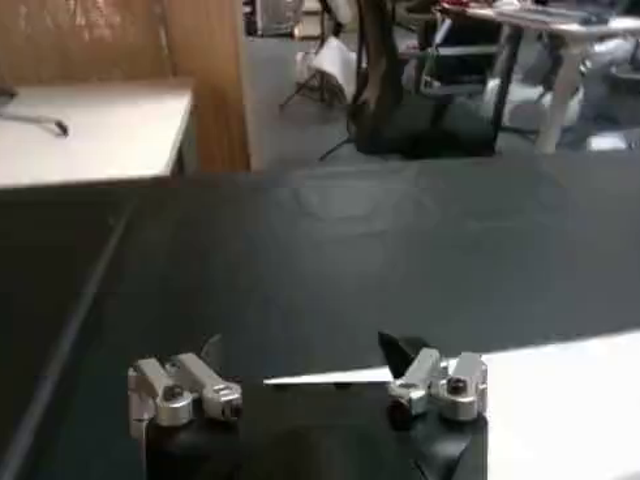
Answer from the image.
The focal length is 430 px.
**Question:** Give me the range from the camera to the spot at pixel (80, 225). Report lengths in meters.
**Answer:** ~0.499m

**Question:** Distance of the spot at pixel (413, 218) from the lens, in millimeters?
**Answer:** ~513mm

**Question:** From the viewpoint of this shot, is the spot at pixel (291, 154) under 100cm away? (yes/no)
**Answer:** No

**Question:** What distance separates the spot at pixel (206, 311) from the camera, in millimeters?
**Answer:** ~386mm

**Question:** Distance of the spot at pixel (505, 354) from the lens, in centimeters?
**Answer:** ~35.0cm

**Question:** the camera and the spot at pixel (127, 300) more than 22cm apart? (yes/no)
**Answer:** Yes

